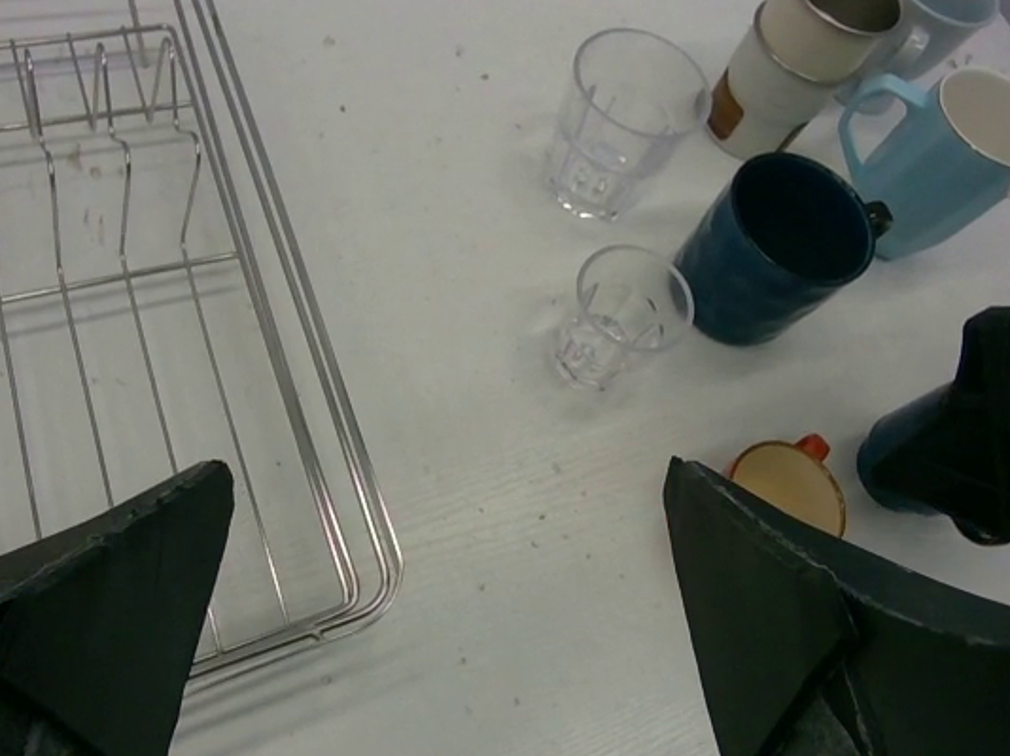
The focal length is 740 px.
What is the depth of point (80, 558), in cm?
10.1
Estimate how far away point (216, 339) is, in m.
0.396
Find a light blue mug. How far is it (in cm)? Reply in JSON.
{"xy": [948, 163], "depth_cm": 43.5}
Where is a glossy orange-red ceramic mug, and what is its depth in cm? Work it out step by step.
Location: (780, 471)
Edge pixels: (753, 446), (845, 499)
Span in pixels = √((845 − 753)² + (499 − 446)²) = 106 px
True span ≈ 5.4 cm
Depth = focal length × true span / span in pixels = 740 × 5.4 / 106 = 37.7 cm
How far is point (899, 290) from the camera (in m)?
0.513
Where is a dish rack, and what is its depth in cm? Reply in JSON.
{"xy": [89, 299], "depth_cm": 39.0}
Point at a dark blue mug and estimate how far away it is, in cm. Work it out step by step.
Location: (787, 233)
Edge pixels: (717, 340), (833, 174)
Span in pixels = √((833 − 717)² + (340 − 174)²) = 203 px
True span ≈ 11.5 cm
Depth = focal length × true span / span in pixels = 740 × 11.5 / 203 = 41.9 cm
